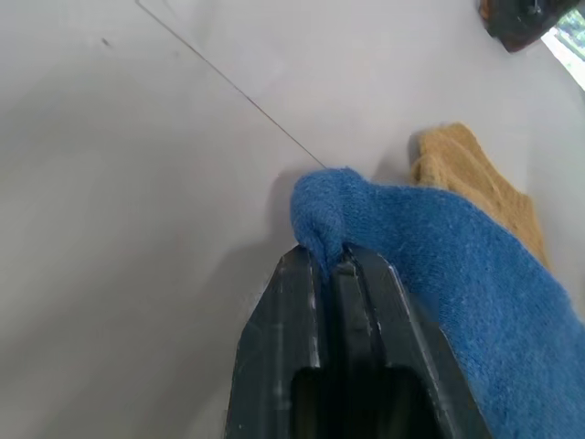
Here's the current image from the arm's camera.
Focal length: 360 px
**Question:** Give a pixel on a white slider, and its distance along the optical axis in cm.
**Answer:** I don't see a white slider.

**Question:** Distance between the point at (220, 158) and the point at (188, 56) please
Report lengths in cm.
**Answer:** Around 4.4 cm.

**Question:** how far apart the sock at (430, 248) and the point at (179, 325)
Report lengths in cm.
**Answer:** Roughly 7.1 cm.

